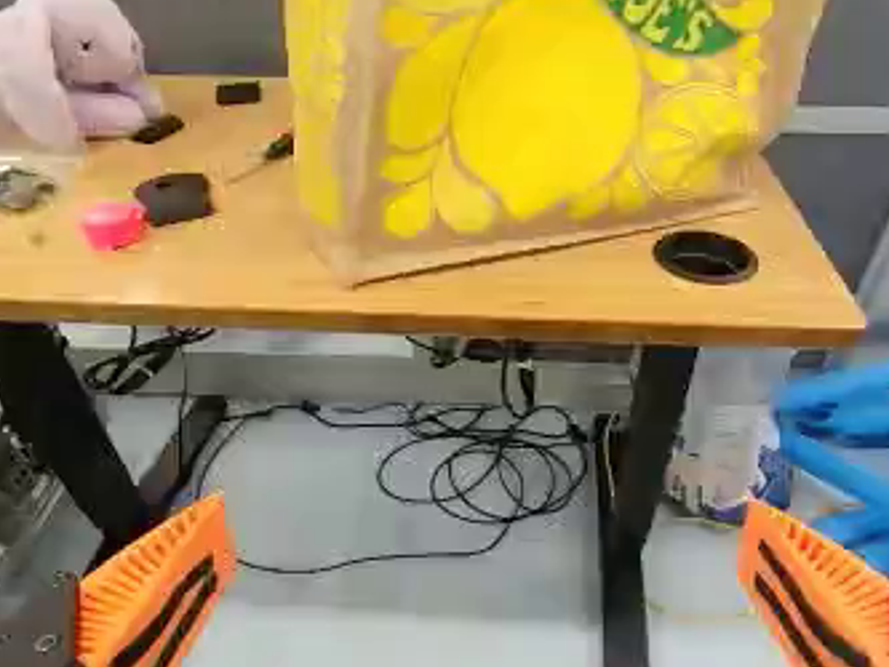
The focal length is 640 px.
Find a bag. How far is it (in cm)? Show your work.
Pixel: (551, 22)
Opposite edges: (286, 17), (822, 0)
Apparent size = √((822 - 286)² + (17 - 0)²) = 536 px
Real size ≈ 45.1 cm
Distance from the camera = focal length × real size / apparent size = 640 × 45.1 / 536 = 53.9 cm
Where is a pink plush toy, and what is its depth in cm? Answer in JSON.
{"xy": [46, 70], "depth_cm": 69.1}
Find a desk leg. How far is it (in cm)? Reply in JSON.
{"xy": [22, 356], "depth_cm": 83.1}
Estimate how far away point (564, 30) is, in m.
0.54
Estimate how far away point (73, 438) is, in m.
0.95
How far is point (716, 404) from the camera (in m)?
1.12
